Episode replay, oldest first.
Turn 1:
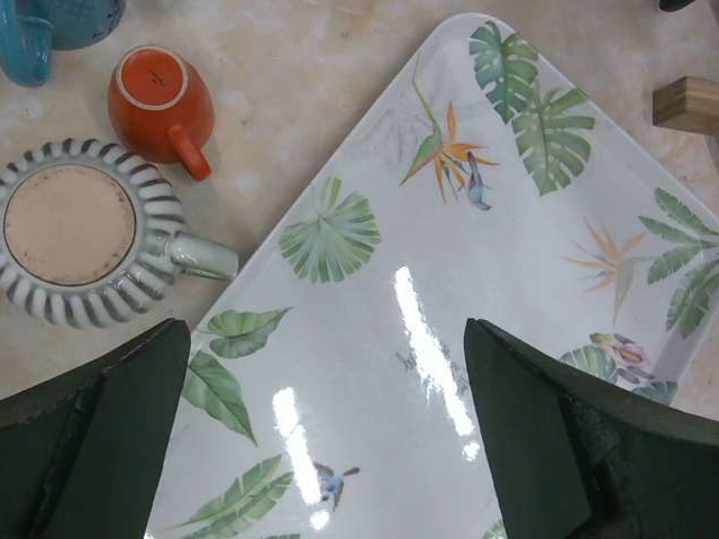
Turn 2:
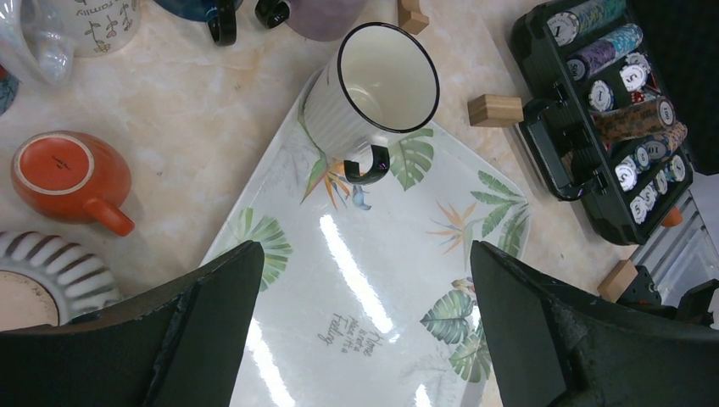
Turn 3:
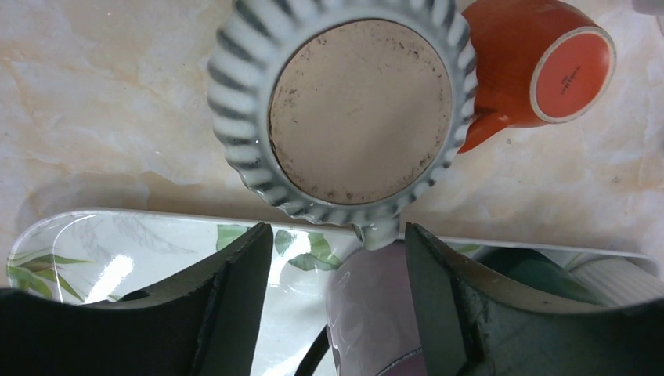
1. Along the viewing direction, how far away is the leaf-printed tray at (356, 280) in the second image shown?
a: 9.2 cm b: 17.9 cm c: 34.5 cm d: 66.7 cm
c
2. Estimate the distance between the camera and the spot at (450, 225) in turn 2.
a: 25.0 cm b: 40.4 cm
b
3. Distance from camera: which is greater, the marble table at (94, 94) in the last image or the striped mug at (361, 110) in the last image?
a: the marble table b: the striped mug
a
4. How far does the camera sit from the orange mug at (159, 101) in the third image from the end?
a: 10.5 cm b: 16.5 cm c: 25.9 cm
c
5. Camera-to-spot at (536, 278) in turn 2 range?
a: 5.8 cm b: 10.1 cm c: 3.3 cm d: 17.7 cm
b
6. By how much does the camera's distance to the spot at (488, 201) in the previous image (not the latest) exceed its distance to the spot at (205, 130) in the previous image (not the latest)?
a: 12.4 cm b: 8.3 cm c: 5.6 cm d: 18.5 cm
a
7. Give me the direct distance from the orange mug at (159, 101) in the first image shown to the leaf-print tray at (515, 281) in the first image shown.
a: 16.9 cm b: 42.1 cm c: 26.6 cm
c
